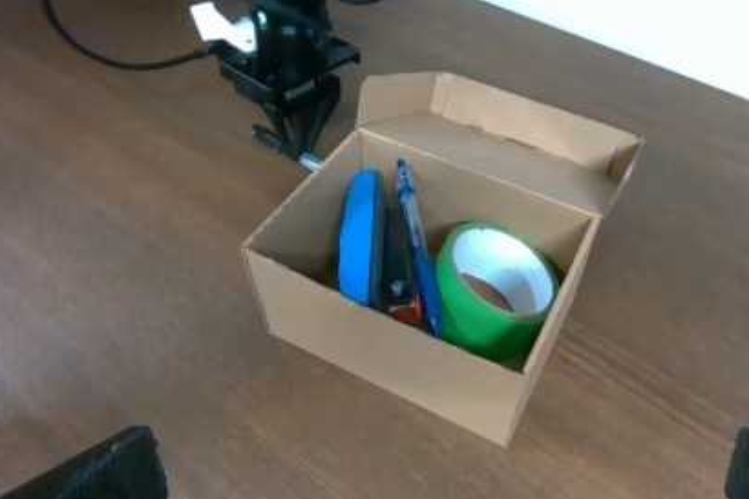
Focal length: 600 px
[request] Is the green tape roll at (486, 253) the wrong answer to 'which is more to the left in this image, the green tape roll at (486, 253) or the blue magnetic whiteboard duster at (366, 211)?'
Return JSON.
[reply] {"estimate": "yes"}
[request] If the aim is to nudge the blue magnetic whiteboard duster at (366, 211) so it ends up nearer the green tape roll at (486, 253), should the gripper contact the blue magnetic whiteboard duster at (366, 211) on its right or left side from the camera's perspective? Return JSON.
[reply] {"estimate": "left"}
